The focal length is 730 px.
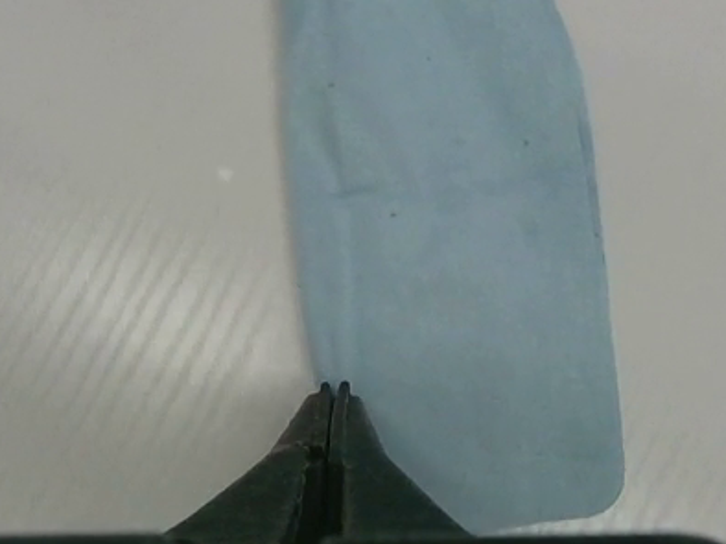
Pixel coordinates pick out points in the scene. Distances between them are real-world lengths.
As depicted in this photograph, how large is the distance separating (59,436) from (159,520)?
27 mm

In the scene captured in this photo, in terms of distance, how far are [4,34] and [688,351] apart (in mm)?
165

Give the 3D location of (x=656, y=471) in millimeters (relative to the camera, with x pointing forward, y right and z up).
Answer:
(154, 64, -43)

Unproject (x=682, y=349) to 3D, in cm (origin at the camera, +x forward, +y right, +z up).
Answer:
(15.9, 7.1, -1.7)

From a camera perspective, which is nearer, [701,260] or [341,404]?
[341,404]

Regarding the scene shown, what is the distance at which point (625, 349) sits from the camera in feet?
0.516

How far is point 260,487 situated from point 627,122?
120mm

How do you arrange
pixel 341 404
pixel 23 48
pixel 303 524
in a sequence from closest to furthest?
pixel 303 524 → pixel 341 404 → pixel 23 48

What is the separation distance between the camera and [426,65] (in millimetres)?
163

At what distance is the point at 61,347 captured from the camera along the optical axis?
0.485ft

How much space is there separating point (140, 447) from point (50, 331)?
1.20 inches

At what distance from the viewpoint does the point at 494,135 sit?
161 mm

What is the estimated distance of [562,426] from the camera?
152mm

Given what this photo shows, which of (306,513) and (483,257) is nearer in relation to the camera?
(306,513)

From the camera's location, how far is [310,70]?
0.162 metres

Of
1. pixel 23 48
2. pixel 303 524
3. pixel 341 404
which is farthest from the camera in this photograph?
pixel 23 48

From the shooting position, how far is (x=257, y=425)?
14.9 centimetres

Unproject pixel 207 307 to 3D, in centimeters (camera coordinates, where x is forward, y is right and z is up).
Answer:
(15.2, -3.3, -0.7)

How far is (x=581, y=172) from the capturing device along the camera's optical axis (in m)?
0.162

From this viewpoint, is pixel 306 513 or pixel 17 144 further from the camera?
pixel 17 144

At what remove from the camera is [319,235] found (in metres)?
0.155

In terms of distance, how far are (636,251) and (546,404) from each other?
40 mm

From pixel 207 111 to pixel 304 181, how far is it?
2.6 centimetres
